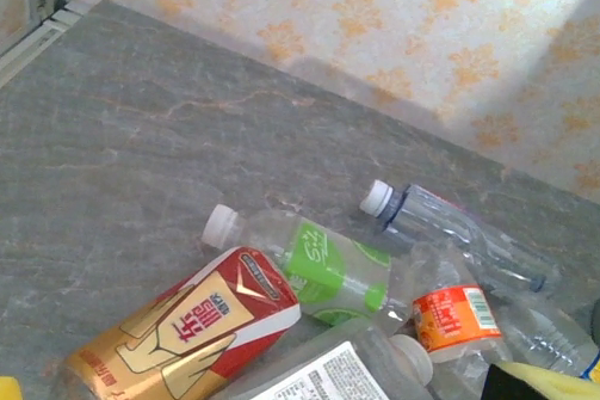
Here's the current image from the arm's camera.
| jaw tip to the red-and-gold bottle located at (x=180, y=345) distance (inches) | 6.8 |
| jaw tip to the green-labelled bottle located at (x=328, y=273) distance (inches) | 9.6 |
